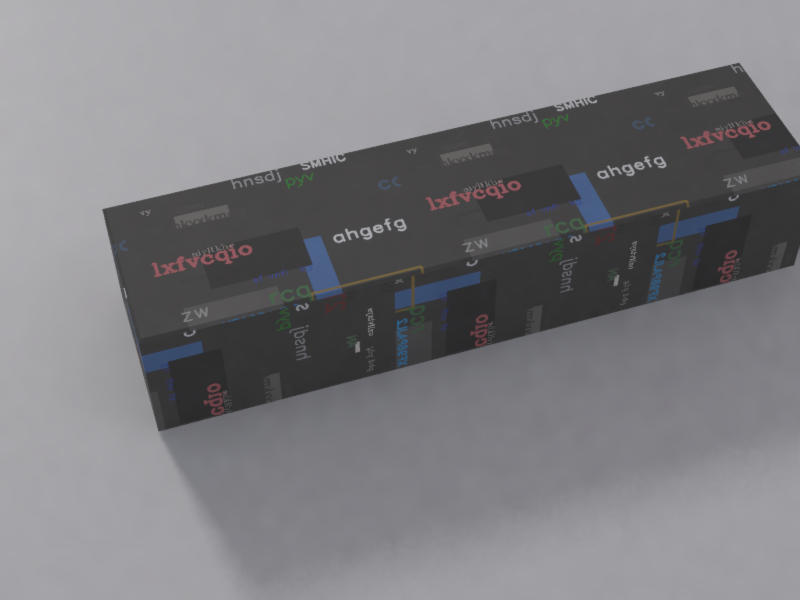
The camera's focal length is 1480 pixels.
**Looking at this photo, what's the depth of the box at column 452, row 241? (in centimetres) A rough figure will do. Leave out the unit.**
37

**Any idea how far point column 741, row 313 is from the box at column 452, row 241? (in centimetres) A rough figure will do. Leave out the unit.**
9

**Checking: how far is point column 741, row 313 from my camera right now? (in centimetres) A rough figure will do. Leave out the unit.**
40

